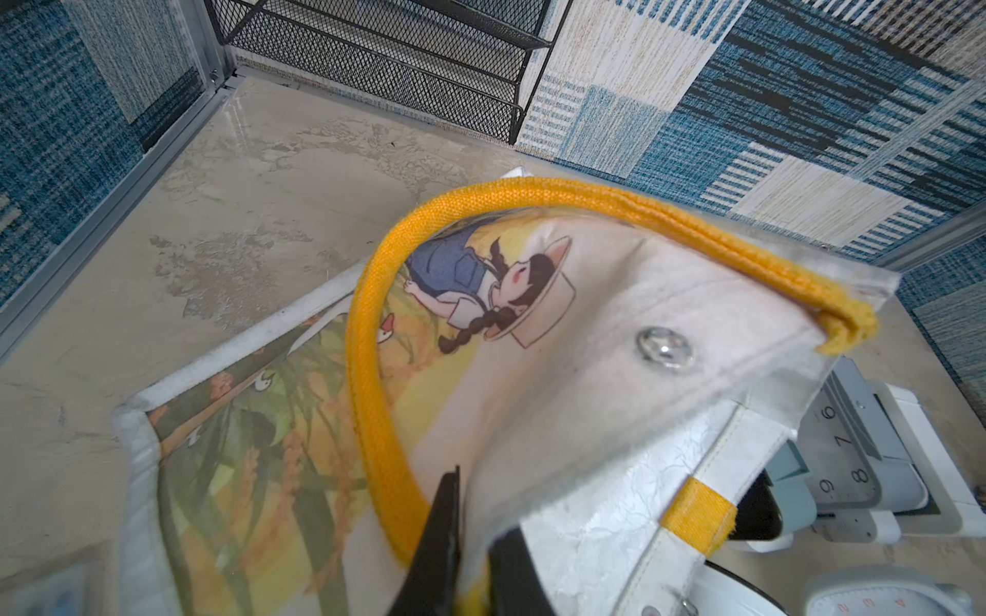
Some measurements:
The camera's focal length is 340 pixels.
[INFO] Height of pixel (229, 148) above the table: 0 millimeters.
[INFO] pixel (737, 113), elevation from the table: 127 millimeters.
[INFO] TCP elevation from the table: 200 millimeters.
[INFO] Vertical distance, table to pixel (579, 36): 149 millimeters.
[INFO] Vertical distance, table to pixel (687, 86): 137 millimeters.
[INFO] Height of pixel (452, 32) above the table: 113 millimeters.
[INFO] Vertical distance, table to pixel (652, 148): 48 millimeters.
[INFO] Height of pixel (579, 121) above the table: 53 millimeters.
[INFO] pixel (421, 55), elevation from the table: 79 millimeters.
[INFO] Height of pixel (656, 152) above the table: 44 millimeters.
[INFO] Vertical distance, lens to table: 304 millimeters.
